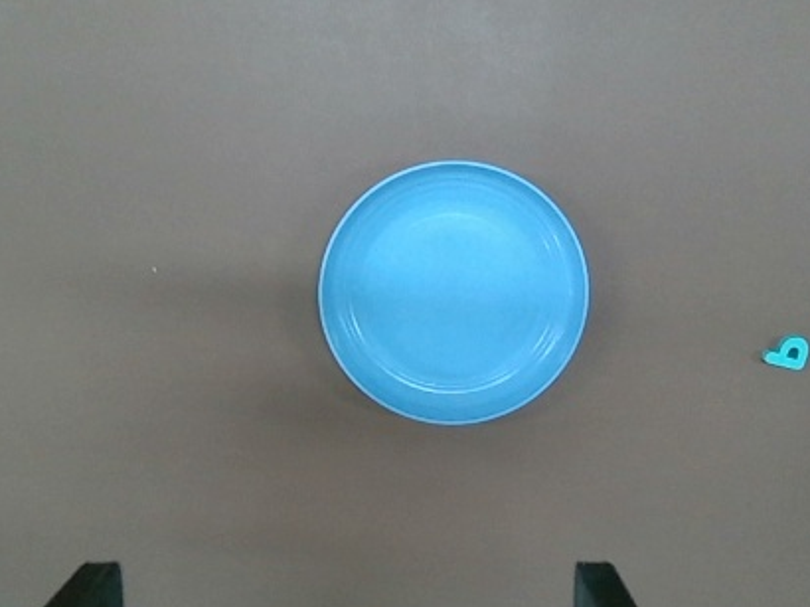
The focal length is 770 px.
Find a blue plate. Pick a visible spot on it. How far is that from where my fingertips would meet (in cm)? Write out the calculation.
Where the fingertips would meet: pixel (351, 579), depth ≈ 16.4 cm
Blue plate: pixel (453, 279), depth ≈ 57.4 cm
Forward = object depth - fingertip depth = 57.4 - 16.4 = 41.0 cm
Right of the fingertips ≈ 5.1 cm
Down from the fingertips ≈ -6.9 cm
Straight-line distance = √(forward² + right² + down²) = √(41.0² + 5.1² + (-6.9)²) = 41.9 cm
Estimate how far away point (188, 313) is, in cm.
58.5
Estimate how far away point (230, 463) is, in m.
0.61
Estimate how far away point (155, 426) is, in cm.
60.2
